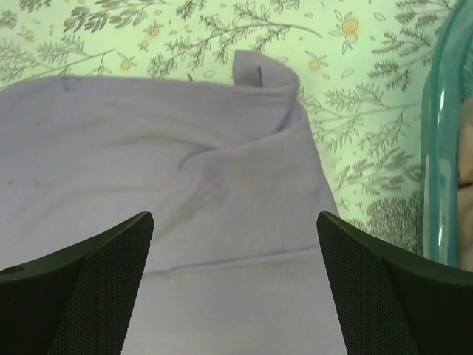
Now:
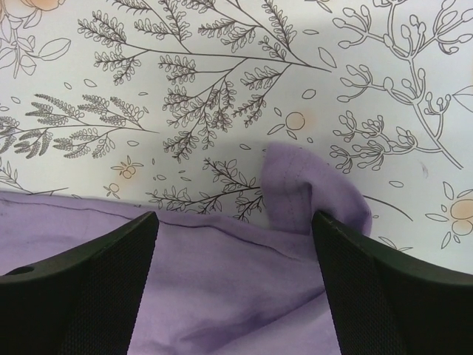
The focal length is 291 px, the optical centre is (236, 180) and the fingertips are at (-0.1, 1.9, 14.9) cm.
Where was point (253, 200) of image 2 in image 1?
[229, 38]
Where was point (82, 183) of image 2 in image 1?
[124, 44]
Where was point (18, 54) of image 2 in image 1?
out of view
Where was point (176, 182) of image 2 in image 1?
[183, 34]
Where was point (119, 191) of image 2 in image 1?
[147, 46]
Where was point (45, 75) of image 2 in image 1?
out of view
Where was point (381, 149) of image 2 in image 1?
out of view
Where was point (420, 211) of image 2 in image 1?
[325, 31]
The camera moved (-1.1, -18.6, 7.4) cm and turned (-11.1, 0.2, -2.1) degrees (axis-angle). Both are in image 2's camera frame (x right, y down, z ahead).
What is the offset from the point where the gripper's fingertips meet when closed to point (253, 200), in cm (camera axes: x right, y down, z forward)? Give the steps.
Same point in image 1: (229, 38)
Lens distortion: small
Without the rotation = (229, 38) rotated by (11.1, -0.2, 2.1) degrees = (234, -40)
Shift in y = -40 - 200 = -240 px
Pixels from centre = -40 - 180 = -220 px
Depth = (focal length × move down - pixels from centre × move ahead) / shift = (291 × (-18.6) - (-220) × 7.4) / (-240) = (-5412.6 - (-1628)) / (-240) = -3784.6 / (-240) = 15.8 cm
Right of the camera = (x - centre x) × depth / focal length = (253 - 236) × 15.8 / 291 = 0.9 cm
Down from the camera = (y - centre y) × depth / focal length = (200 - 180) × 15.8 / 291 = 1.1 cm
Offset = (right, down, depth) - fingertips = (0.9, 1.1, 15.8) - (-0.1, 1.9, 14.9) = (1.0, -0.8, 0.9) cm
Is that point where the fingertips would close? maybe
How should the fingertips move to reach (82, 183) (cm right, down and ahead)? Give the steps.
Same point in image 1: (124, 44)
Lens distortion: small
Without the rotation = (124, 44) rotated by (11.1, -0.2, 2.1) degrees = (116, -38)
Shift in y = -38 - 183 = -221 px
Pixels from centre = -38 - 180 = -218 px
Depth = (focal length × move down - pixels from centre × move ahead) / shift = (291 × (-18.6) - (-218) × 7.4) / (-221) = (-5412.6 - (-1613.2)) / (-221) = -3799.4 / (-221) = 17.2 cm
Right of the camera = (x - centre x) × depth / focal length = (82 - 236) × 17.2 / 291 = -9.1 cm
Down from the camera = (y - centre y) × depth / focal length = (183 - 180) × 17.2 / 291 = 0.2 cm
Offset = (right, down, depth) - fingertips = (-9.1, 0.2, 17.2) - (-0.1, 1.9, 14.9) = (-9.0, -1.7, 2.3) cm
Is that point where the fingertips would close? no
